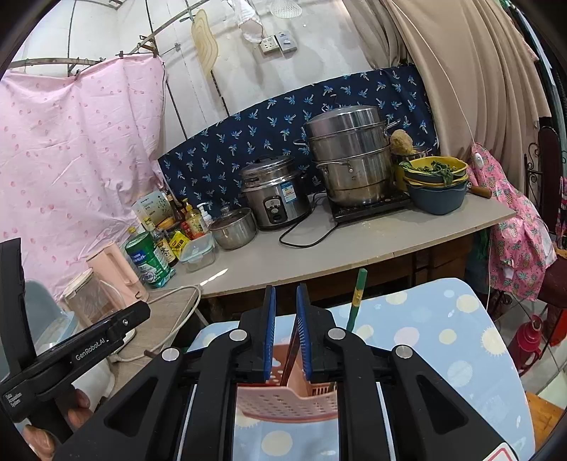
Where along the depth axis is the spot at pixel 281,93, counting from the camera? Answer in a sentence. It's about 0.950 m away.
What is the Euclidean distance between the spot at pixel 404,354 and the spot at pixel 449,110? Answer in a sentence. It's about 1.101 m.
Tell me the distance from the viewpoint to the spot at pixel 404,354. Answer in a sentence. It's about 0.061 m away.
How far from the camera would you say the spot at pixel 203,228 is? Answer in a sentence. The depth is 1.013 m.
